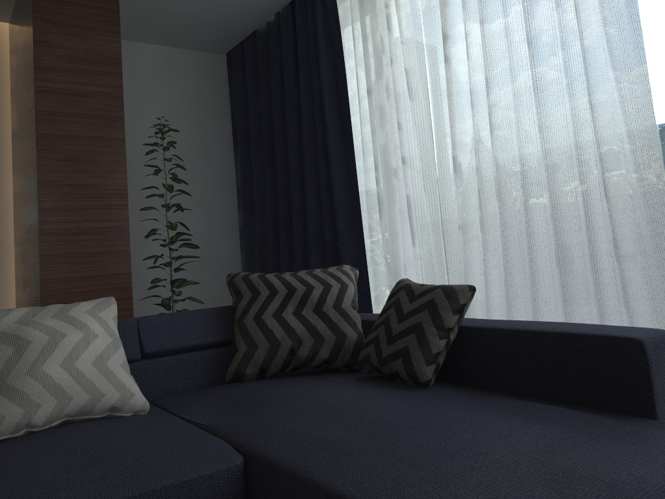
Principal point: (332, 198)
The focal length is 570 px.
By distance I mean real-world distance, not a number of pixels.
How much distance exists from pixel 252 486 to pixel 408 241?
1891 mm

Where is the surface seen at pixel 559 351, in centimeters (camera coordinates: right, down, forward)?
(67, 45, 168)

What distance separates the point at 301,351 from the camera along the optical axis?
2262 millimetres

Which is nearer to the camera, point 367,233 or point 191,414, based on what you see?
point 191,414

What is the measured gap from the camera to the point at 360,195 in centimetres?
351

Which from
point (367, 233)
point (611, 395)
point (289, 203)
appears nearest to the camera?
point (611, 395)

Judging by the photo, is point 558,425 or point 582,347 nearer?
point 558,425

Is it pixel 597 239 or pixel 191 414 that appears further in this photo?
pixel 597 239

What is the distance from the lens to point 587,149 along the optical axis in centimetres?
231

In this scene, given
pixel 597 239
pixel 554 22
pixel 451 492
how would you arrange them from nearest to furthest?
pixel 451 492
pixel 597 239
pixel 554 22

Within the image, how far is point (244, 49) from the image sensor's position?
4560mm

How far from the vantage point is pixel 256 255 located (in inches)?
178

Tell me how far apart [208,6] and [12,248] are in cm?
211

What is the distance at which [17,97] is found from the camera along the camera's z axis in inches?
141

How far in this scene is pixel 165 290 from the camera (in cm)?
430

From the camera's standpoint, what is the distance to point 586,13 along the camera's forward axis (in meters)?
2.28

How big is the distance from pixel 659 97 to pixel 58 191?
2823 mm

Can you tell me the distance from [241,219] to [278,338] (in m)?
2.45

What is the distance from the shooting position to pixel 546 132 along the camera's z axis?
7.91 feet

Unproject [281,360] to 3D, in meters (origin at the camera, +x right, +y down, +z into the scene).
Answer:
(-0.20, 0.64, 2.26)

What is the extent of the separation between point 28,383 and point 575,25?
2390mm

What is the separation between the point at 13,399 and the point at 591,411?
64.9 inches

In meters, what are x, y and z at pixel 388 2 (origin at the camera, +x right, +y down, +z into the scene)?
(0.31, -1.10, 3.23)
